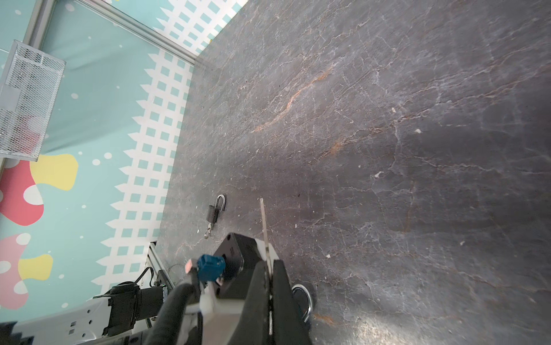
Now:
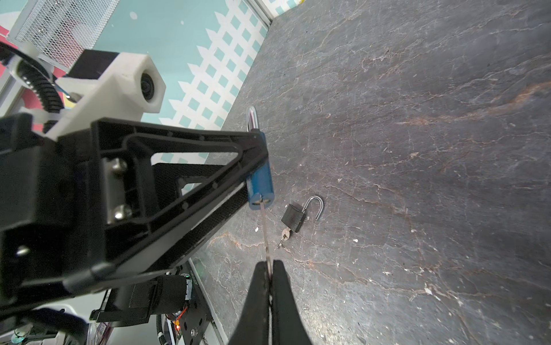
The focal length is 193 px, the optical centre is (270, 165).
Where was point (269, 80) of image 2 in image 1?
[196, 113]
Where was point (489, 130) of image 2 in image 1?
[279, 127]
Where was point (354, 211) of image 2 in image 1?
[237, 197]
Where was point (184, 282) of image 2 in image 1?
[160, 290]
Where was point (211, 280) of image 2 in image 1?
[179, 281]
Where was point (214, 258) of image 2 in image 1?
[179, 263]
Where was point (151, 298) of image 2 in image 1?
[134, 308]
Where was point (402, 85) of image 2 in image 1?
[252, 105]
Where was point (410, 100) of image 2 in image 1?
[255, 115]
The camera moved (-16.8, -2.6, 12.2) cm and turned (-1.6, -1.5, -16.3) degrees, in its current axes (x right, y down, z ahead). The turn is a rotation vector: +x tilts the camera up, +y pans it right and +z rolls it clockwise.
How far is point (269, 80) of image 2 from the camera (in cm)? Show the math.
Match in image 1: (196, 113)
Lens distortion: small
With the camera's turn undone = (196, 113) rotated by (1.6, 1.5, 16.3) degrees = (219, 90)
Shift in x = 219 - 269 = -50 px
Pixels from centre = 219 - 270 = -51 px
Depth = (focal length · move right - pixels from centre · move ahead) / shift = (193 · (-16.8) - (-51) · 12.2) / (-50) = (-3242.4 - (-622.2)) / (-50) = -2620.2 / (-50) = 52.4 cm
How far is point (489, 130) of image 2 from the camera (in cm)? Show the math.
Match in image 1: (279, 127)
Lens distortion: small
With the camera's turn undone = (279, 127) rotated by (1.6, 1.5, 16.3) degrees = (295, 126)
Shift in x = 295 - 489 = -194 px
Pixels from centre = 295 - 270 = 25 px
Depth = (focal length · move right - pixels from centre · move ahead) / shift = (193 · (-16.8) - 25 · 12.2) / (-194) = (-3242.4 - 305) / (-194) = -3547.4 / (-194) = 18.3 cm
